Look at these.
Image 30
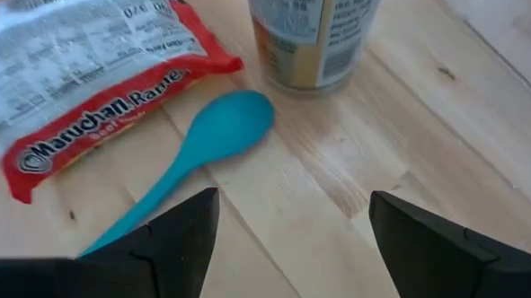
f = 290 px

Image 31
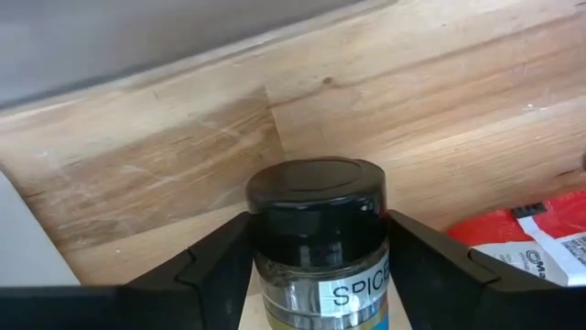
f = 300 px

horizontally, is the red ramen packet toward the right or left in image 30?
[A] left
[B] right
[A] left
